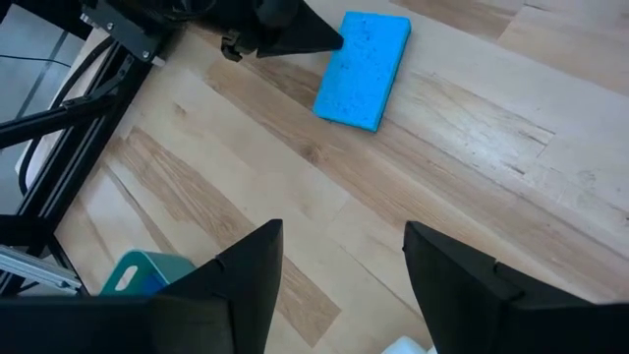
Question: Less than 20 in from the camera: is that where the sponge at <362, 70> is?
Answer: Yes.

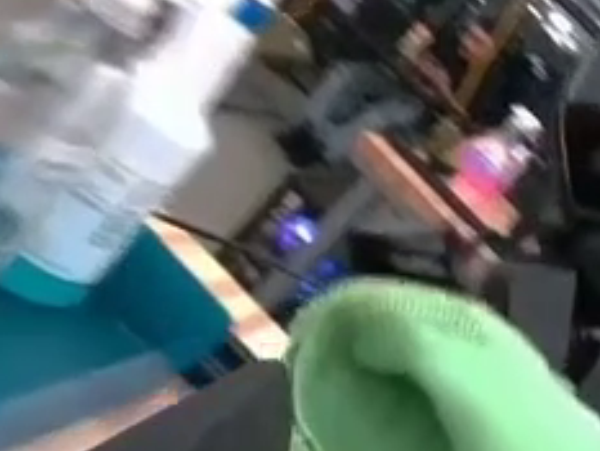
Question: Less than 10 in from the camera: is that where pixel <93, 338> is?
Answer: No.

